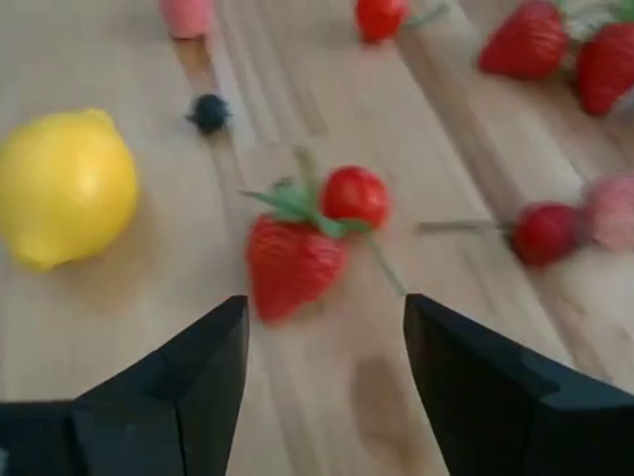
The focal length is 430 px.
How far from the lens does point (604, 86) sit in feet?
0.61

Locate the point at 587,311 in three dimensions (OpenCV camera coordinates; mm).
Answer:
(91, 25, 150)

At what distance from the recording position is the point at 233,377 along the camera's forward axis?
3.40 inches

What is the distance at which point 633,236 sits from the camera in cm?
15.4

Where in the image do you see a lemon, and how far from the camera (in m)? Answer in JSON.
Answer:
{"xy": [61, 187], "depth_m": 0.120}

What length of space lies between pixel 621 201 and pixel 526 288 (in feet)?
0.14

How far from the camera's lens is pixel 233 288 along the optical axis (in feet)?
0.48

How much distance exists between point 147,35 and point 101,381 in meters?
0.16

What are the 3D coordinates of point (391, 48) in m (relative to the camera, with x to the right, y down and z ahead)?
(0.035, -0.091, 0.208)

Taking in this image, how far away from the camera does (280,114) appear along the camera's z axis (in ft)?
0.60

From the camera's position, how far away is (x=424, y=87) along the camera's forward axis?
196 mm

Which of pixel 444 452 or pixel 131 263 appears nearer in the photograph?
pixel 444 452

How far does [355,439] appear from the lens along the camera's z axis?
0.13 m

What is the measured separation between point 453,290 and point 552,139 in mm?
87

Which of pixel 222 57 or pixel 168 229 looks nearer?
pixel 168 229

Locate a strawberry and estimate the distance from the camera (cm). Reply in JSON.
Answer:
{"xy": [291, 266], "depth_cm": 12.7}

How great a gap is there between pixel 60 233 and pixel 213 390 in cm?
7.9

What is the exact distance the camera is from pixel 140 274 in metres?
0.14

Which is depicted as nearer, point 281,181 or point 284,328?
point 284,328
